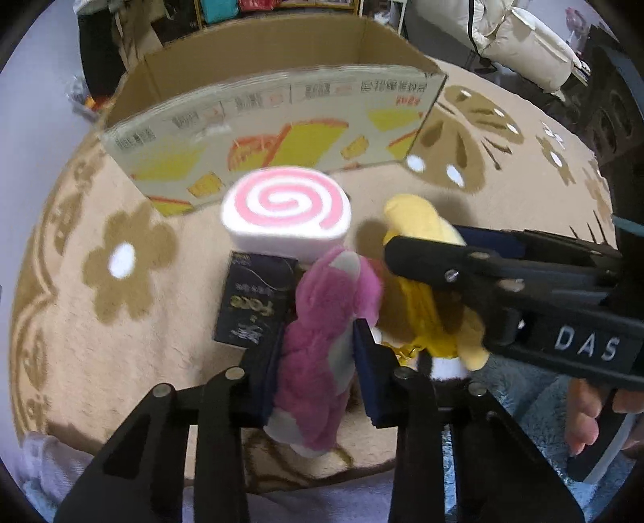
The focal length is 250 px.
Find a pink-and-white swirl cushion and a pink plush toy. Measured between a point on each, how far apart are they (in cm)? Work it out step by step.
Pink-and-white swirl cushion: at (286, 209), depth ≈ 14.5 cm
Pink plush toy: at (322, 322), depth ≈ 10.8 cm
Gap in the image plane ≈ 6.2 cm
Depth gap = 14.5 - 10.8 = 3.7 cm
Total distance = sqrt(gap in the image plane^2 + depth gap^2) = sqrt(6.2^2 + 3.7^2) = 7.2 cm
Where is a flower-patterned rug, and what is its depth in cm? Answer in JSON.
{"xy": [121, 322], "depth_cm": 15.3}
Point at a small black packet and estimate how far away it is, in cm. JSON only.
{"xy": [254, 298], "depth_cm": 15.4}
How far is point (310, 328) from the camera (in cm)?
10.8
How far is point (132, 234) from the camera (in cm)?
18.4
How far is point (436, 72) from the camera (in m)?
0.128
